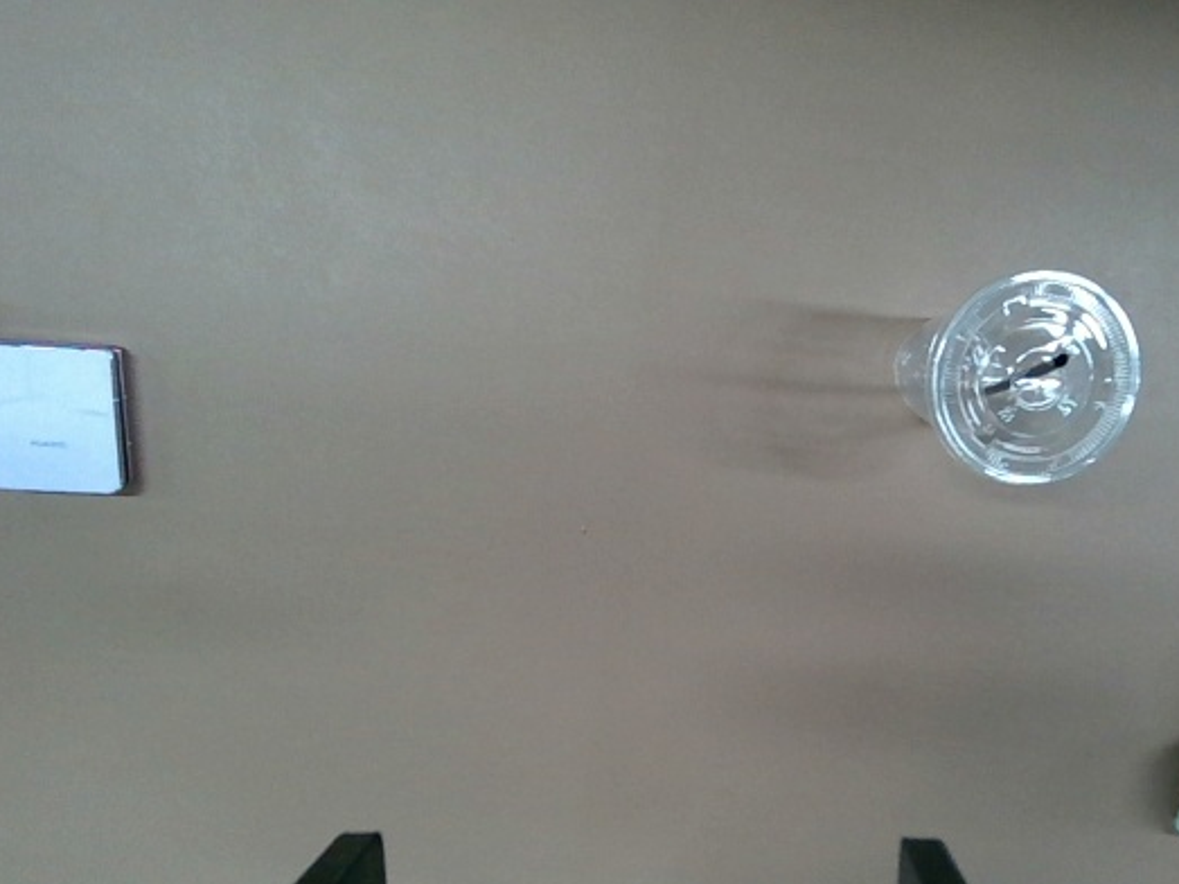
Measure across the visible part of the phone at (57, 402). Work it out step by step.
True size ≈ 8.6 cm
Opposite edges: (57, 343), (57, 492)
Size in pixels = 492 − 343 = 149 px
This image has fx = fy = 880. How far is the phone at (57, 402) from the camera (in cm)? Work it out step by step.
Depth = focal length × true size ÷ size in pixels = 880 × 8.6 ÷ 149 = 50.8 cm
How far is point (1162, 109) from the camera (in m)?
0.512
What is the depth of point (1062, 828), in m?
0.616
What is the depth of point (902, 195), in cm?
51.6
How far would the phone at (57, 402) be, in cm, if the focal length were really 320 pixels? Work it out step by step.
Depth = focal length × true size ÷ size in pixels = 320 × 8.6 ÷ 149 = 18.5 cm
